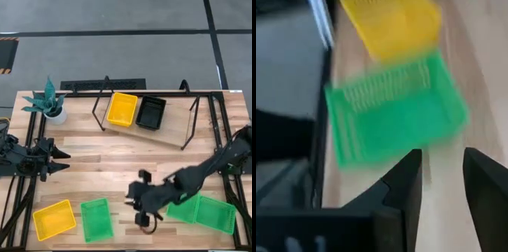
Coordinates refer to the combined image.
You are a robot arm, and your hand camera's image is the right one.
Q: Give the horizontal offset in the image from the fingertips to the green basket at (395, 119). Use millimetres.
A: 44 mm left.
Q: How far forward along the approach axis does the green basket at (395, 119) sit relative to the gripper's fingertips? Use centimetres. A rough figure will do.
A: About 23 cm.
